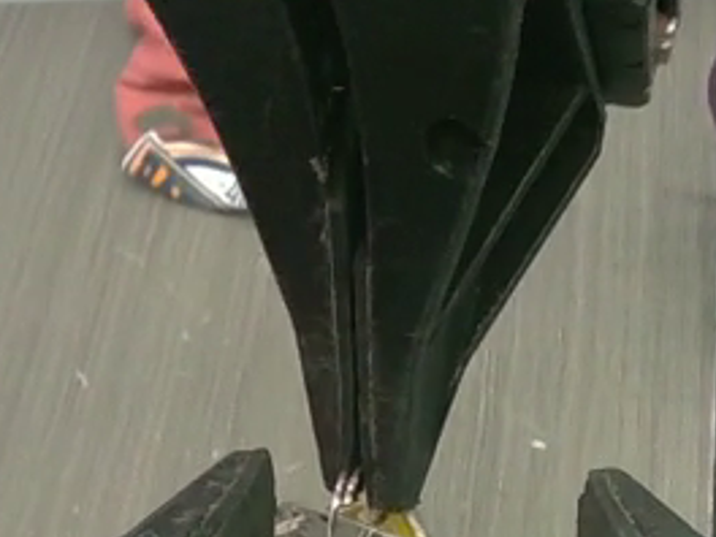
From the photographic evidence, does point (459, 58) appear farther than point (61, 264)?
No

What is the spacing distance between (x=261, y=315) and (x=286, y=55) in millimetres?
556

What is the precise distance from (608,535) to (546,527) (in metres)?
0.467

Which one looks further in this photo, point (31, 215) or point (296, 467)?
point (31, 215)

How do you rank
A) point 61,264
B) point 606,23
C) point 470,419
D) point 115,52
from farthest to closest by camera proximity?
1. point 115,52
2. point 61,264
3. point 470,419
4. point 606,23

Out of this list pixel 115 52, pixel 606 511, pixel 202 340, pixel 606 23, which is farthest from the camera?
pixel 115 52

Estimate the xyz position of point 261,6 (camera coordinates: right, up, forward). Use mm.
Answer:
(-11, 30, 125)

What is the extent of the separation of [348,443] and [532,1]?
3.05 inches

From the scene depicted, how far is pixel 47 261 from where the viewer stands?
2.464ft

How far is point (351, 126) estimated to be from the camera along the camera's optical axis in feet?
0.472

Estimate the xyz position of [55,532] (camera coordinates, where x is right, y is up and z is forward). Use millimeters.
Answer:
(-181, -159, 640)

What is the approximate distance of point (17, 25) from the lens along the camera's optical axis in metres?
0.887

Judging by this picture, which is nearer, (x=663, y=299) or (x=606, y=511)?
(x=606, y=511)

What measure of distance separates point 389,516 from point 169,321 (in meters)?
0.527

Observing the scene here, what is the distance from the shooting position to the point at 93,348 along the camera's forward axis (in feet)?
2.305

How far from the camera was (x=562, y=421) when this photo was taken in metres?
0.592

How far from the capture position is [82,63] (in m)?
0.843

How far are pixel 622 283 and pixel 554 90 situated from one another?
0.478m

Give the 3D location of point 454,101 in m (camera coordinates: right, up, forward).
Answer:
(0.012, 0.020, 0.128)

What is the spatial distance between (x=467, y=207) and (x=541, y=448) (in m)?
0.467

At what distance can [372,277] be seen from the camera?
0.153 meters

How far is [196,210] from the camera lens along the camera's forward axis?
0.739 meters

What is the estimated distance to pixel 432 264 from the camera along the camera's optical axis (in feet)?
0.486
